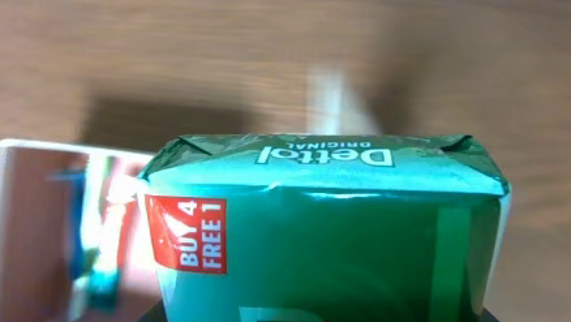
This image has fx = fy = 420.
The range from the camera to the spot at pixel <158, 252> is 7 cm.
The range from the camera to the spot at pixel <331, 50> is 40 cm.
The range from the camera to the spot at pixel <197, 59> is 44 cm.
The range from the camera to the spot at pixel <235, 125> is 43 cm.
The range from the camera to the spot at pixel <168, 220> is 6 cm.
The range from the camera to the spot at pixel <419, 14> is 38 cm.
